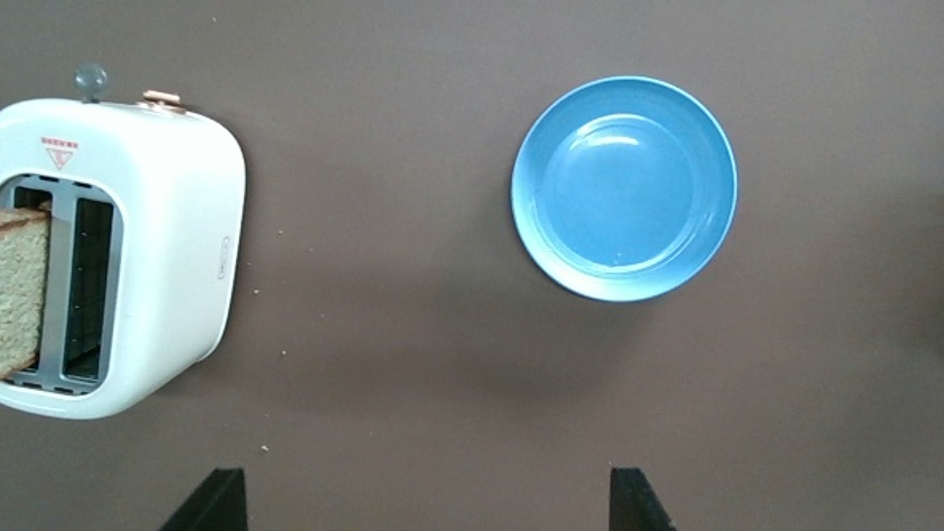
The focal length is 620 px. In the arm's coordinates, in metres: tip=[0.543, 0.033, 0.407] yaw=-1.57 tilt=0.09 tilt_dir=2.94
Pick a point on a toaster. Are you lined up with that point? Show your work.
Toaster: pixel (174, 249)
Spot straight below the gripper: (466, 234)
Offset right in the image ≈ -0.207 m
Offset up in the image ≈ 0.015 m (measured in the arm's xy plane; from this camera angle, the point appears below the landing spot)
Image right, in the arm's axes = (cos(yaw), sin(yaw)) = (cos(-1.57), sin(-1.57)) = (0.001, -1.000)
Image up, in the arm's axes = (-sin(yaw), cos(yaw)) = (1.000, 0.001)
Move = offset right · image right + offset up · image up = -0.207 · (0.001, -1.000) + 0.015 · (1.000, 0.001) = (0.015, 0.207) m
New position = tip + move = (0.543, 0.033) + (0.015, 0.207) = (0.558, 0.240) m
Distance to move = √(0.015² + 0.207²) = 0.208 m
Lined up (within 0.02 m)? 0.208 ≥ 0.02, so no
